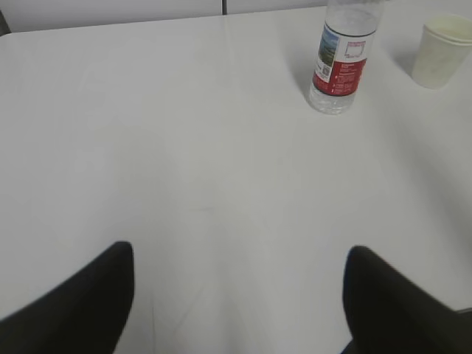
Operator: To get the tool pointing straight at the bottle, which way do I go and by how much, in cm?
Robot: right by 11.9 centimetres, up by 4.4 centimetres
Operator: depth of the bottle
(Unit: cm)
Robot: 43.8 centimetres
